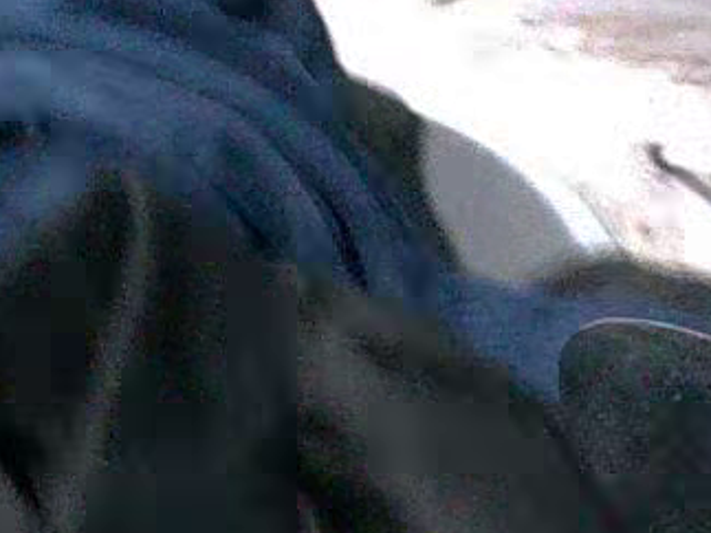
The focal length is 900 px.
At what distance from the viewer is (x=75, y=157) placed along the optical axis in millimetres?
207

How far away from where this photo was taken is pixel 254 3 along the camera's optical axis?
0.307m

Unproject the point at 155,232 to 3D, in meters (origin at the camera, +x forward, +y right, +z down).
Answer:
(0.177, -0.040, -0.007)

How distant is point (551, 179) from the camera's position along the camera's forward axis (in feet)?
1.146

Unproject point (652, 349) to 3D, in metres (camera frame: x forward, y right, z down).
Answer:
(0.091, 0.028, 0.008)

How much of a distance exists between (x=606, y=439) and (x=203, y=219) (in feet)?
0.383

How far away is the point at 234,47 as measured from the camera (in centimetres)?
27.4

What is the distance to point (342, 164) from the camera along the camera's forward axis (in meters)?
0.259

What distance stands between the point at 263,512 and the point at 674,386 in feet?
0.293

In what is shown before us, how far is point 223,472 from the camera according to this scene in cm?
15.6

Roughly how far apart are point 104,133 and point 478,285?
0.432 ft

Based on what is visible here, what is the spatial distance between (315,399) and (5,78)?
0.382 ft

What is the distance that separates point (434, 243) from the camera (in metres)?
0.406

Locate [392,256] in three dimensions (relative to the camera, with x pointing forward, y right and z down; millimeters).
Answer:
(258, 10, -3)

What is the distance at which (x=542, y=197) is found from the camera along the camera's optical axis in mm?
346

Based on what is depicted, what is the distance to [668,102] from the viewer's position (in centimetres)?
138.4

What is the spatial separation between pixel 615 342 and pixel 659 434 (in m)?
0.013
